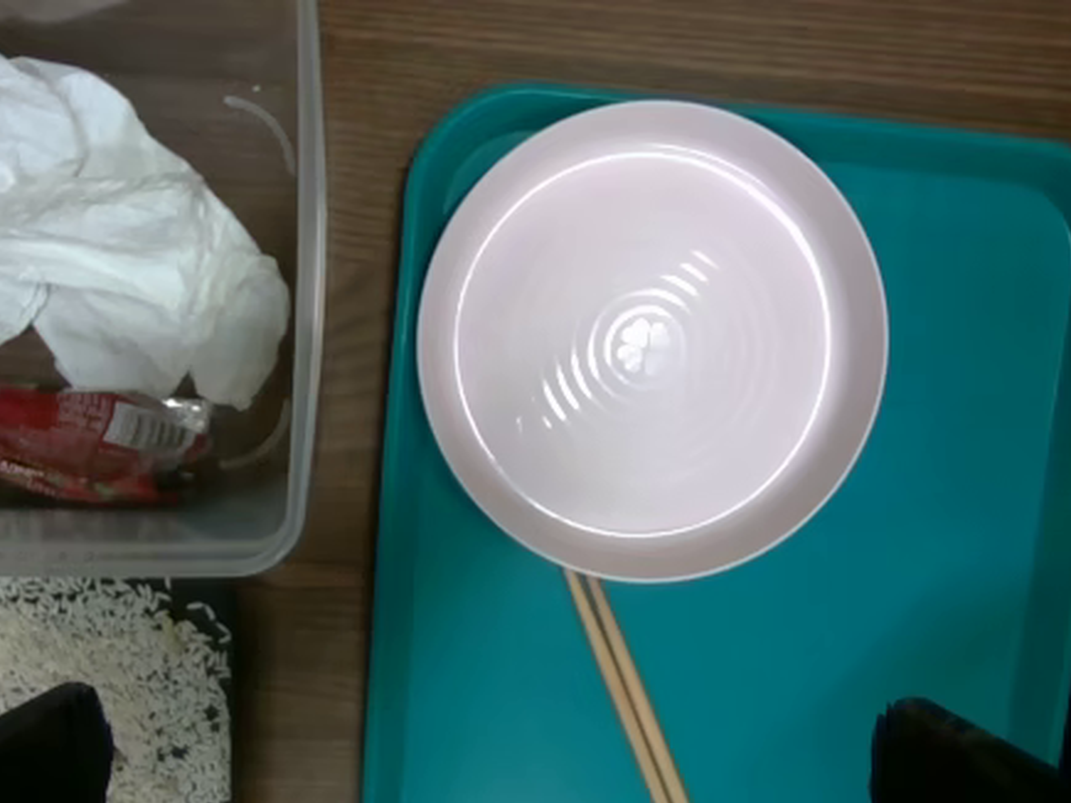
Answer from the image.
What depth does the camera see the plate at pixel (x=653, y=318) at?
I'd say 32.7 centimetres.
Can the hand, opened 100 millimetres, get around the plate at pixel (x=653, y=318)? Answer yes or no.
no
